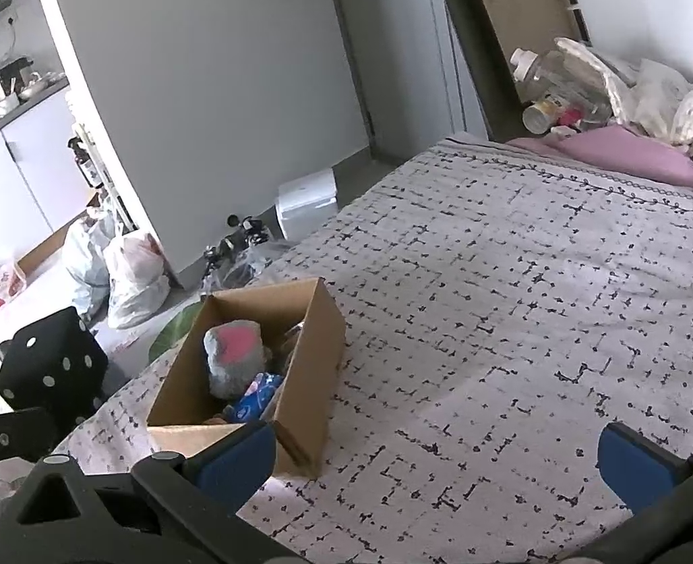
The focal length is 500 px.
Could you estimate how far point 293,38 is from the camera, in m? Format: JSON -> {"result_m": 1.597}
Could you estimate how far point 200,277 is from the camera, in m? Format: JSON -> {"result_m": 1.677}
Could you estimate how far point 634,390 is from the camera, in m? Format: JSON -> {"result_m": 0.401}
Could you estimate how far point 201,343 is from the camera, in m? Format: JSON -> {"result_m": 0.566}
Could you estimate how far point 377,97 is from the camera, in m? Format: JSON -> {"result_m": 1.794}
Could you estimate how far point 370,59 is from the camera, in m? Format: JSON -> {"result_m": 1.698}
